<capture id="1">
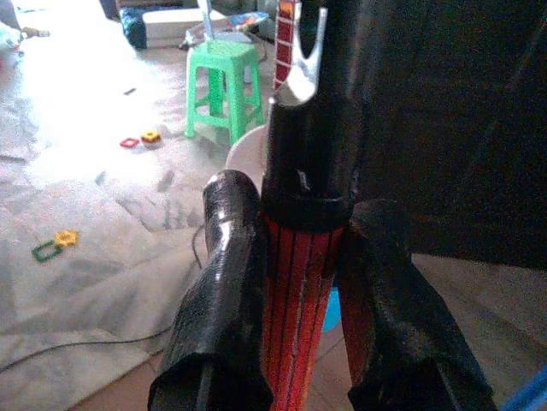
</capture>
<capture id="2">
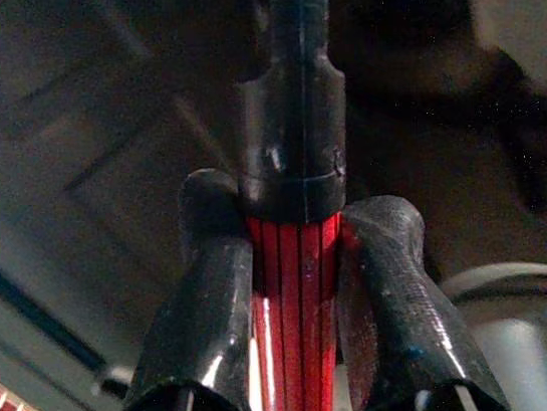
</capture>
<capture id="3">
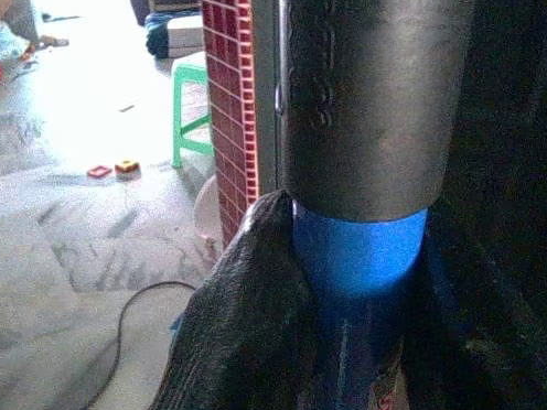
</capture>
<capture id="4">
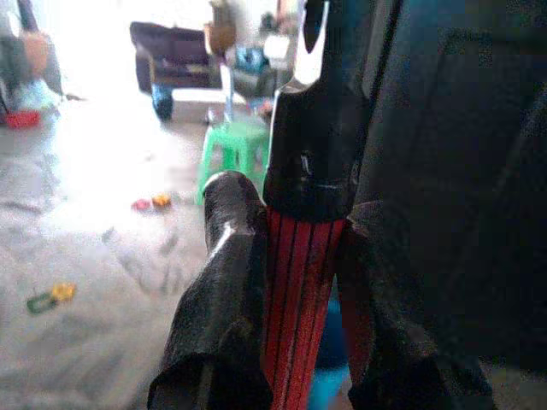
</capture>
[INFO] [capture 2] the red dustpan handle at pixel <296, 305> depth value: 9.1 cm.
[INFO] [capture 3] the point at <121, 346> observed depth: 107.8 cm.
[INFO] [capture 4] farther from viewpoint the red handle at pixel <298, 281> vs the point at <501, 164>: The point at <501, 164>.
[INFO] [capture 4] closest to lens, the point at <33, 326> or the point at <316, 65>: The point at <316, 65>.
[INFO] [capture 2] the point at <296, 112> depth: 7.1 cm.
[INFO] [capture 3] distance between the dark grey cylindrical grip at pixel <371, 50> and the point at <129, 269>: 131.7 cm.
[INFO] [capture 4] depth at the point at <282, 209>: 8.1 cm.
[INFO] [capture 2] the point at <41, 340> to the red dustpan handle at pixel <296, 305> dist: 48.7 cm.
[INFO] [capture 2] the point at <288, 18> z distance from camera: 6.6 cm.
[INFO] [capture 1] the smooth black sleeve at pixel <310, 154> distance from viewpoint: 7.2 cm.
